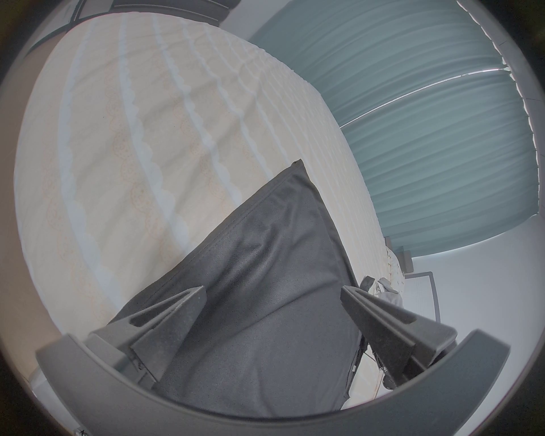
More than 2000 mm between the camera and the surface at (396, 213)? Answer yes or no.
no
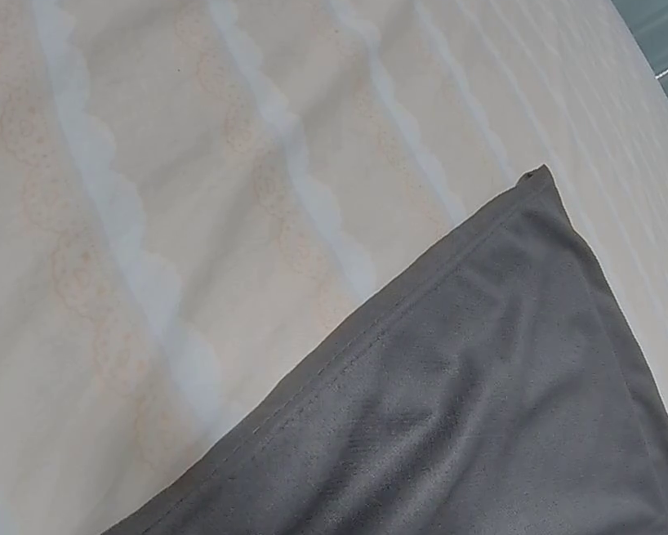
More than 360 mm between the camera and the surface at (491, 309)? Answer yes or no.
no
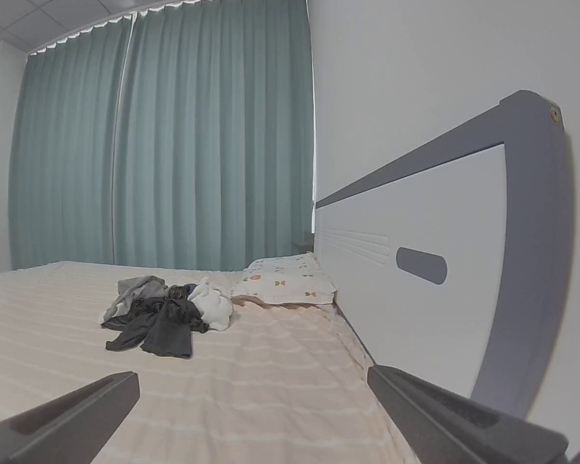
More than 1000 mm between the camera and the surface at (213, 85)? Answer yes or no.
yes
